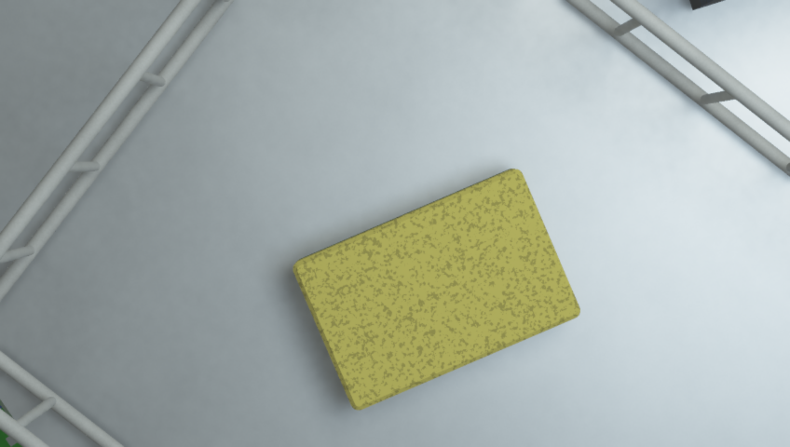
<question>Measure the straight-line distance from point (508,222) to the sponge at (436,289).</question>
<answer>1.7 inches</answer>
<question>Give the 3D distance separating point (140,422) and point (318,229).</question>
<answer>4.8 inches</answer>
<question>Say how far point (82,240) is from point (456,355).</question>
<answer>7.1 inches</answer>
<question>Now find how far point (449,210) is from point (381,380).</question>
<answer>3.2 inches</answer>
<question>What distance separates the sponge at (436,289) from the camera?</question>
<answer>32.2 inches</answer>
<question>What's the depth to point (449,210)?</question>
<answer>32.2 inches</answer>
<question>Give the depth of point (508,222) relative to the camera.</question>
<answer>32.2 inches</answer>
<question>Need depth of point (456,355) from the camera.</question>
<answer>32.3 inches</answer>
